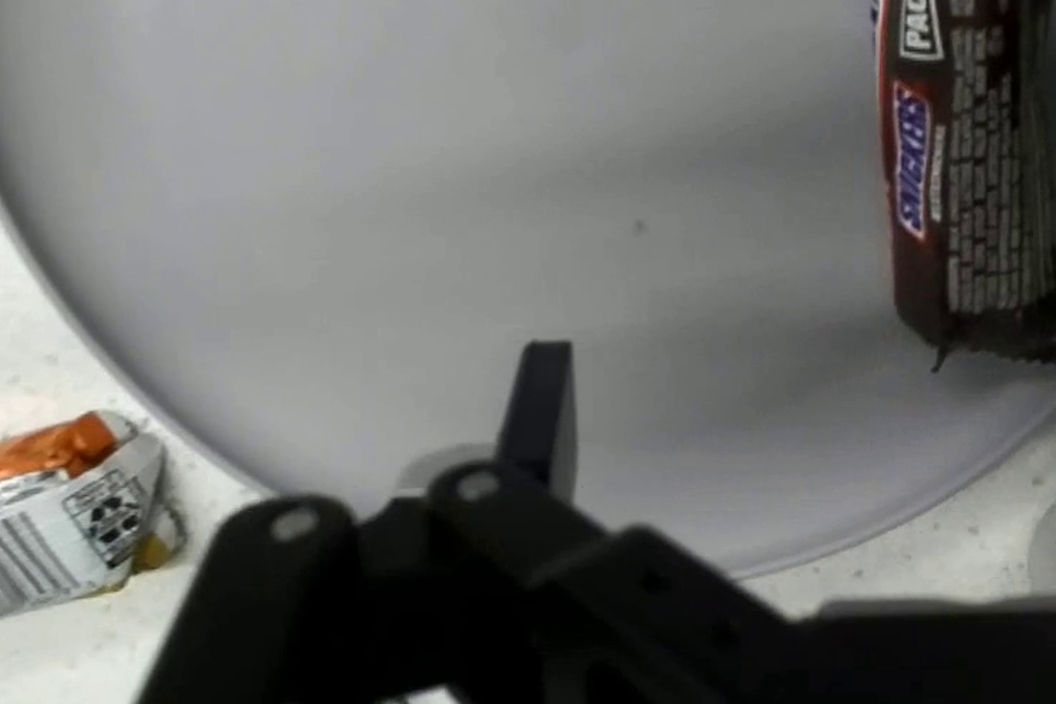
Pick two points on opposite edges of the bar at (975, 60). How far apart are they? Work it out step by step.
Physical size ~ 2.9 cm
Edges: (876, 67), (1038, 56)
Size in the image = sqrt((1038 - 876)**2 + (67 - 56)**2) = 162 px
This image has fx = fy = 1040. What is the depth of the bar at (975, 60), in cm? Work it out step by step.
Distance from the camera = focal length * physical size / size in the image = 1040 * 2.9 / 162 = 18.6 cm
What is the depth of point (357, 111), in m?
0.229
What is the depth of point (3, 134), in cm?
22.8
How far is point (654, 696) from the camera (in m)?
0.085
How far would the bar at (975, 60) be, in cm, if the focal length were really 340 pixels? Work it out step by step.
Distance from the camera = focal length * physical size / size in the image = 340 * 2.9 / 162 = 6.1 cm
